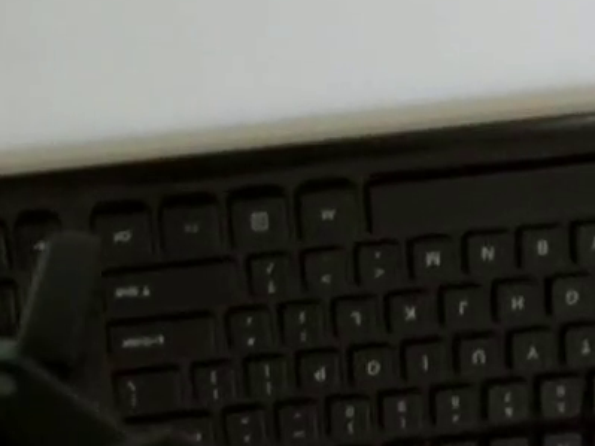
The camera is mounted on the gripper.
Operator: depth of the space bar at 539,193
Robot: I'd say 0.386 m.
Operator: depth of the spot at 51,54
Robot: I'd say 0.369 m.
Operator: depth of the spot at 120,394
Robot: I'd say 0.392 m.
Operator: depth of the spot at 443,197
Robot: I'd say 0.383 m.
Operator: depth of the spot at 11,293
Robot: I'd say 0.378 m.
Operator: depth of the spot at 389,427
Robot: I'd say 0.407 m.
